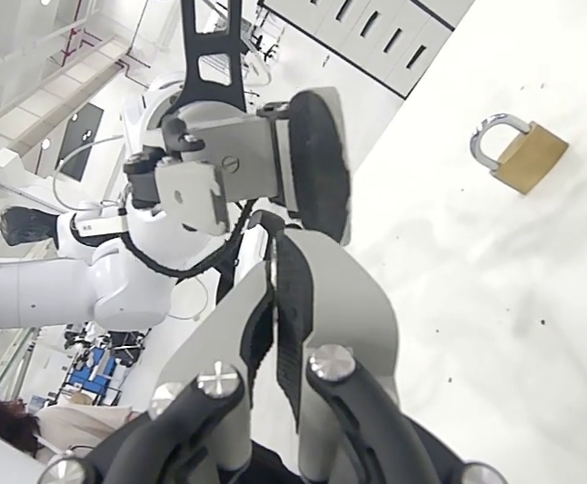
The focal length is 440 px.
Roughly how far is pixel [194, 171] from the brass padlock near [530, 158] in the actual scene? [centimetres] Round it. 23cm
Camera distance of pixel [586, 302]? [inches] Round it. 10in
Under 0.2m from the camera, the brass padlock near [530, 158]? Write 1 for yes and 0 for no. 0
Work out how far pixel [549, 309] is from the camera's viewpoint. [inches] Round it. 10in
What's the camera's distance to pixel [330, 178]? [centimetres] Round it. 20cm
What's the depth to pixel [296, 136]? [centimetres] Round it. 21cm
